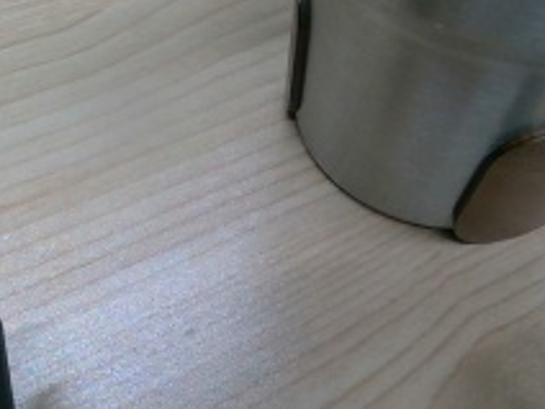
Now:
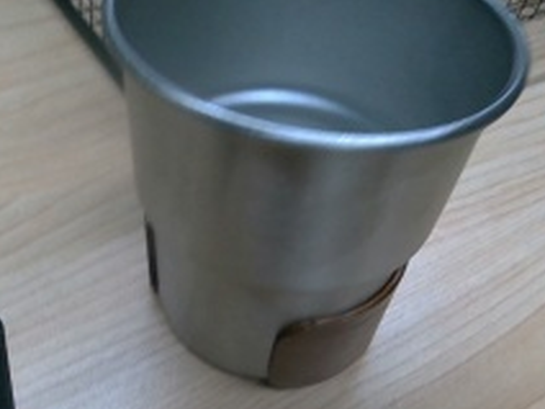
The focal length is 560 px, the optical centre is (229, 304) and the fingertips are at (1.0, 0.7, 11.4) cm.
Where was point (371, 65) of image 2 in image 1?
out of view
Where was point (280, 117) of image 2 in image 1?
out of view
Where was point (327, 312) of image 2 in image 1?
out of view
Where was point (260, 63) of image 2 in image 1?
out of view
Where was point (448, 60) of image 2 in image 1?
out of view
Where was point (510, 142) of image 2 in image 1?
out of view
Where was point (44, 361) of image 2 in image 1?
[152, 198]
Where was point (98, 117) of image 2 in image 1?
out of view
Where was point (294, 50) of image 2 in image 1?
out of view
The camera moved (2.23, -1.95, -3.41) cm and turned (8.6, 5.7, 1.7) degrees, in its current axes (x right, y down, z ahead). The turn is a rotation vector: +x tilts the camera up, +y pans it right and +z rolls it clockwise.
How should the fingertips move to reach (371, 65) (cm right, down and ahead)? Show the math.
Same point in image 1: out of view, so can't triangulate
Depth by eye ≈ 13.8 cm
Right of the camera = (x - centre x) * depth / focal length = (371 - 229) * 13.8 / 560 = 3.5 cm
Down from the camera = (y - centre y) * depth / focal length = (65 - 304) * 13.8 / 560 = -5.9 cm
From the fingertips = (right, down, depth) - fingertips = (3.5, -5.9, 13.8) - (1.0, 0.7, 11.4) = (2.5, -6.6, 2.4) cm
Between the fingers? no
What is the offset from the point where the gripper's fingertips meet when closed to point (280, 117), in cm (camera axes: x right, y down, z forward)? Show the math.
Same point in image 1: out of view, so can't triangulate
Depth by eye ≈ 15.0 cm
Right of the camera = (x - centre x) * depth / focal length = (280 - 229) * 15.0 / 560 = 1.4 cm
Down from the camera = (y - centre y) * depth / focal length = (117 - 304) * 15.0 / 560 = -5.0 cm
From the fingertips = (right, down, depth) - fingertips = (1.4, -5.0, 15.0) - (1.0, 0.7, 11.4) = (0.4, -5.7, 3.6) cm
Between the fingers? no
